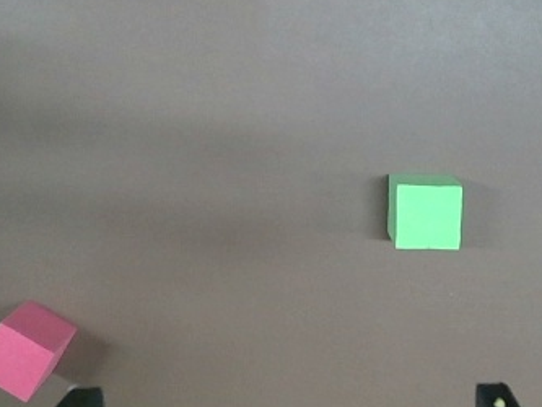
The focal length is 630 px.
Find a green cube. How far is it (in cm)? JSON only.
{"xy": [425, 202], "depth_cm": 56.6}
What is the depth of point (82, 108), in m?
0.613
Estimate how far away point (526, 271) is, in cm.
63.6
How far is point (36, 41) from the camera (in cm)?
60.2
